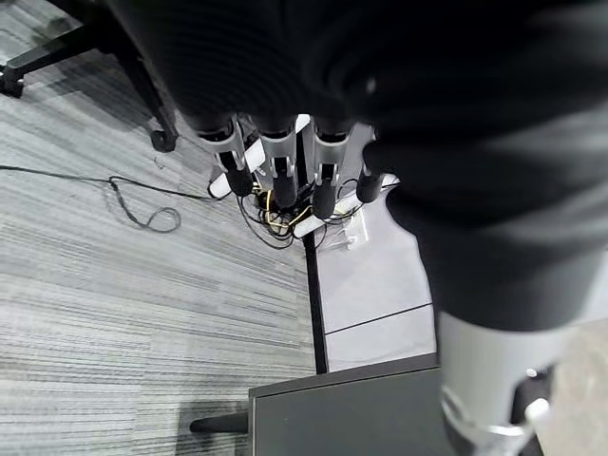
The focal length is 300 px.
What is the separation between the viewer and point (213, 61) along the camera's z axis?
6.2 cm

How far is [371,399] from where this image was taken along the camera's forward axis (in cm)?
33.5

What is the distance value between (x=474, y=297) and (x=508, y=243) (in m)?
0.020

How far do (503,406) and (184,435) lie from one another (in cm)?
62.8

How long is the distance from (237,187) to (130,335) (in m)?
0.530

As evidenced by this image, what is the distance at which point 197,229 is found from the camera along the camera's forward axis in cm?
76.4

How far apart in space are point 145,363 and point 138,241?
25.1 centimetres

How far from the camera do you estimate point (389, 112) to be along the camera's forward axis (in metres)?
0.057

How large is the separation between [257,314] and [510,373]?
2.484 feet

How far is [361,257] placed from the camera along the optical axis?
36.77 inches

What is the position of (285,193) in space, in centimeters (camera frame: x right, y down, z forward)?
(-1.3, -3.0, 16.4)

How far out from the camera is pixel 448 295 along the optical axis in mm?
80

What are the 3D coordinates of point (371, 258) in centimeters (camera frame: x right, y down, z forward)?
(19.5, 3.6, 91.0)

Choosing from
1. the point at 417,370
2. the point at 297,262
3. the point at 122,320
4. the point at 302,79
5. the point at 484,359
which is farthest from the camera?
the point at 297,262

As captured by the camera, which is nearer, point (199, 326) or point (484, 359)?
point (484, 359)

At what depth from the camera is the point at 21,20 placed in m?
0.645

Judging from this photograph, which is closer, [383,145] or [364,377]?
[383,145]

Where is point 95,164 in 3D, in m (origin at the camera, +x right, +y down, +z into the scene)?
(-0.457, -0.178, 0.633)

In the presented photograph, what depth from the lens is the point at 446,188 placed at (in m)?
0.061

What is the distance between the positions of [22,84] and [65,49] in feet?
0.381

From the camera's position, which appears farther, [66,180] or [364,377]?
[66,180]

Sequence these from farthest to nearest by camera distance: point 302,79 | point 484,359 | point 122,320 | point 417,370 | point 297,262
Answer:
point 297,262 > point 122,320 > point 417,370 > point 484,359 > point 302,79

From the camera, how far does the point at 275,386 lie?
0.433 meters
